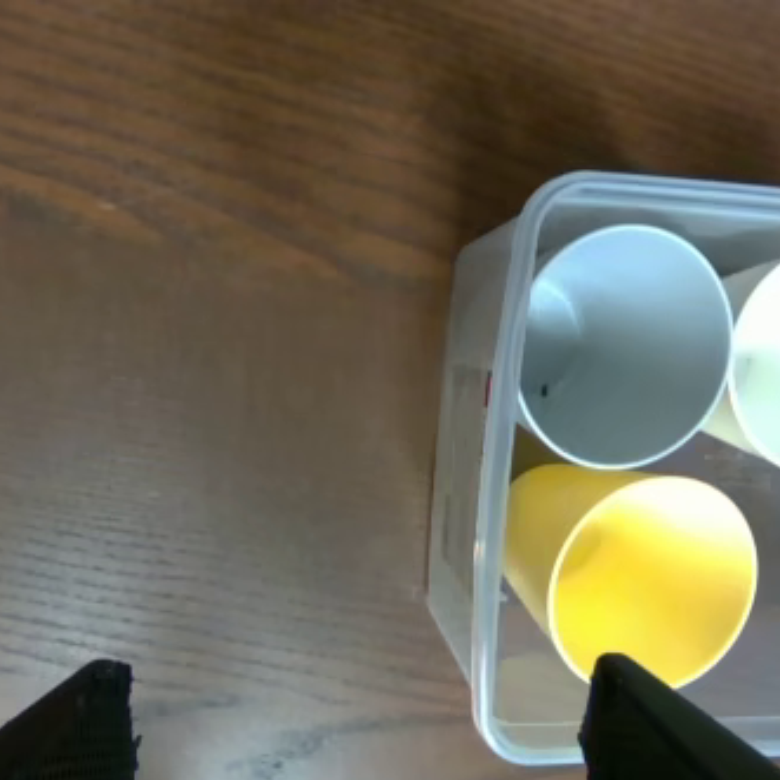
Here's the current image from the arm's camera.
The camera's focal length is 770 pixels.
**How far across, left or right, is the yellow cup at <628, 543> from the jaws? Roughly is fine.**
11 cm right.

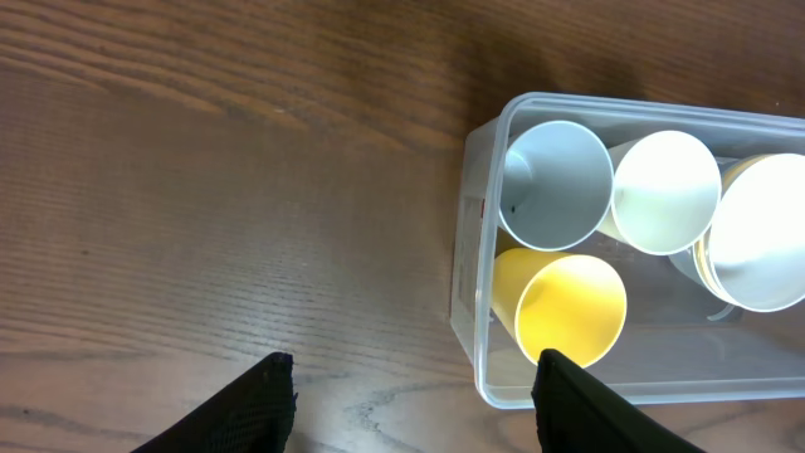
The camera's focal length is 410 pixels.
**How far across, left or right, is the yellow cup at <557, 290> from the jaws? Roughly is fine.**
11 cm right.

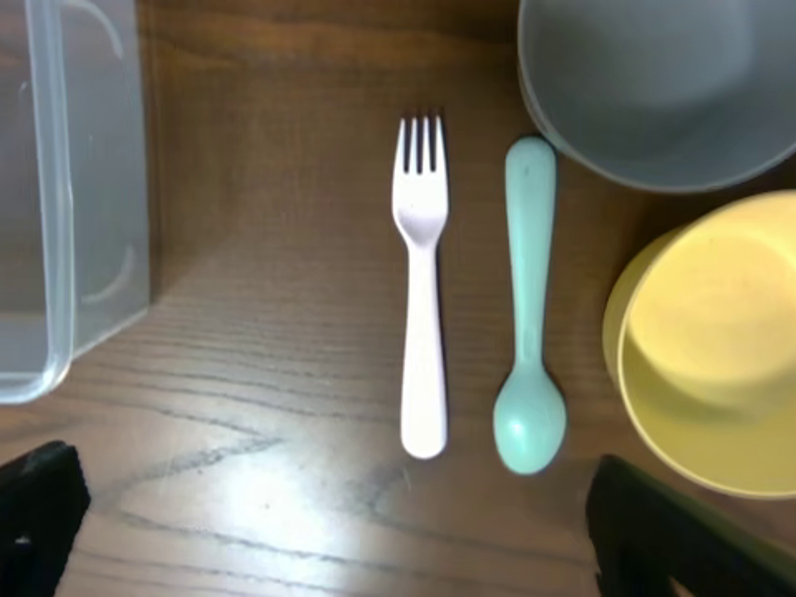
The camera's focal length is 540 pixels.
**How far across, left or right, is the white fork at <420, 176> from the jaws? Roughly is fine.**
4 cm right.

